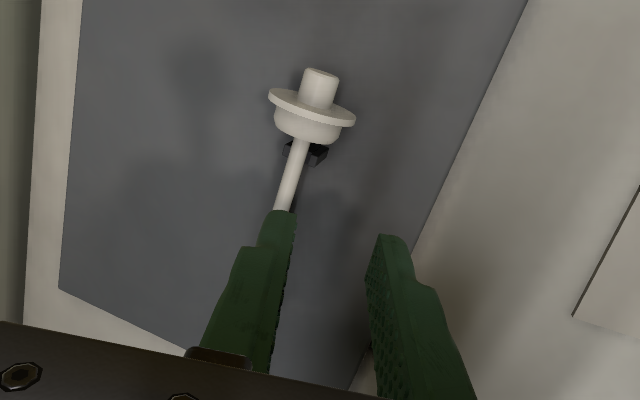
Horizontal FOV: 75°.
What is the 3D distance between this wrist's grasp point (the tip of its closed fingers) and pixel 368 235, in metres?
0.08

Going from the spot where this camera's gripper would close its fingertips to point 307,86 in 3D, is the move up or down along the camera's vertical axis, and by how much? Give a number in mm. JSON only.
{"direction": "up", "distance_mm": 66}

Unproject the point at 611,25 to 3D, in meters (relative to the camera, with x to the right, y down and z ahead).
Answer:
(0.126, -0.075, 0.180)

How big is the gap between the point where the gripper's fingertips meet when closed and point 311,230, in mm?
85

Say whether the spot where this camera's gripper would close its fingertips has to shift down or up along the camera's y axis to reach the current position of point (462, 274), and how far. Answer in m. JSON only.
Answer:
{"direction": "down", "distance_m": 0.024}

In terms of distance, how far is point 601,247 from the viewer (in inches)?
8.18

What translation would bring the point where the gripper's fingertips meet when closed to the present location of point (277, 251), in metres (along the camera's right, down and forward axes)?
(-0.016, -0.002, -0.033)

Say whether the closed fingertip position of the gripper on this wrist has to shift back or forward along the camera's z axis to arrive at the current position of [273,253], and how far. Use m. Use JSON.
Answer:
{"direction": "back", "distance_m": 0.034}

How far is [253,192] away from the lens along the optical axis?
0.782 ft

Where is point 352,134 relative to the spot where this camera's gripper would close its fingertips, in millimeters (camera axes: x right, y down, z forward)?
(12, -51, 62)

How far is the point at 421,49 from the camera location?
19.3cm

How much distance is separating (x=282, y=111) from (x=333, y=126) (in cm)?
2.3

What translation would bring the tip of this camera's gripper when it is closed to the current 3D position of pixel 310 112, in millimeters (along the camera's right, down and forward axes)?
(-8, -53, 18)

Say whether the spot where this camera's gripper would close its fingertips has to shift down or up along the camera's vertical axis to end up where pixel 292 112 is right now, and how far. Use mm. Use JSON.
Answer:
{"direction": "up", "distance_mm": 53}

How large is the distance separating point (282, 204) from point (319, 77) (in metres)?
0.06

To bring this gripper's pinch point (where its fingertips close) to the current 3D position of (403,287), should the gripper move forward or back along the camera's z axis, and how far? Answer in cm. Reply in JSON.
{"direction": "back", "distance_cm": 3.5}

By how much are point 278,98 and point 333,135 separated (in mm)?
29

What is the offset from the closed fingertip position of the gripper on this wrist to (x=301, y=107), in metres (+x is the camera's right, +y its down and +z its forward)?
(-0.012, -0.055, 0.020)

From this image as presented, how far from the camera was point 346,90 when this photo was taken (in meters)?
0.21

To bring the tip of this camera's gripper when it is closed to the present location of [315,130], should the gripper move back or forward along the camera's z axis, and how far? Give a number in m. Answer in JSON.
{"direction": "forward", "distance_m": 0.026}
